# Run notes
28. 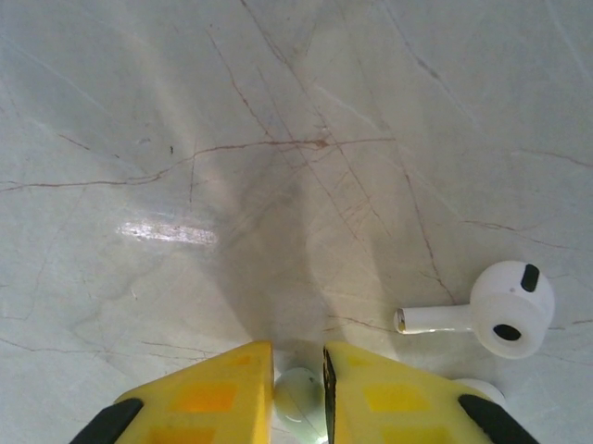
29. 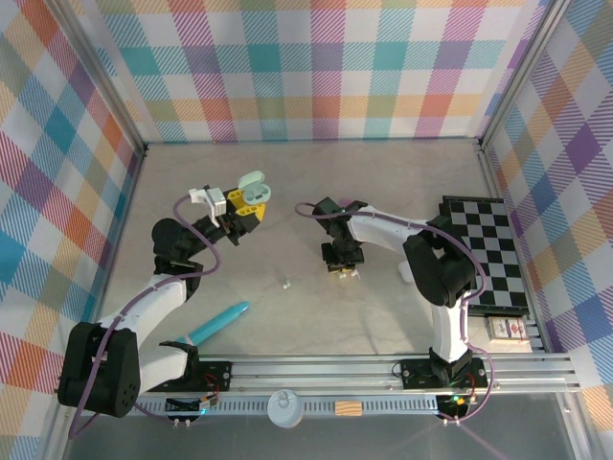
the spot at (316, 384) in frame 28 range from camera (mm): 95
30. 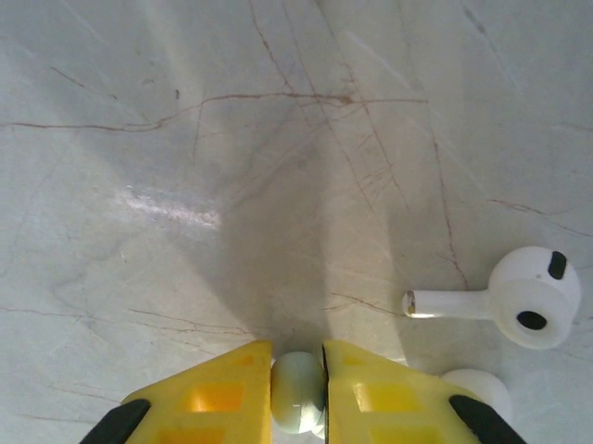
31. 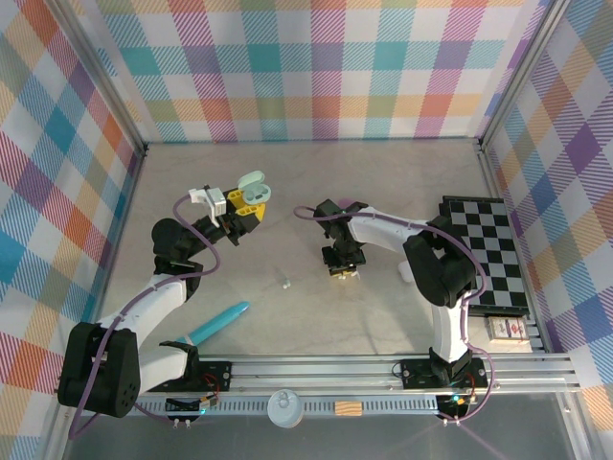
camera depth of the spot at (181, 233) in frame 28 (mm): 85
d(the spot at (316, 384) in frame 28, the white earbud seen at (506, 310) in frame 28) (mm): 51
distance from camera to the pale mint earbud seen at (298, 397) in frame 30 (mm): 86
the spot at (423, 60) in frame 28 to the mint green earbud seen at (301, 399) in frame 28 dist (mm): 81
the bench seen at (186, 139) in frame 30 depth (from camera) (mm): 72
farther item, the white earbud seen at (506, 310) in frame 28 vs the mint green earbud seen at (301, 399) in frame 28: mint green earbud
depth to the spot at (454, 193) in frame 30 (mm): 72
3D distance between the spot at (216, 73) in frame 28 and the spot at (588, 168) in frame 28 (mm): 75
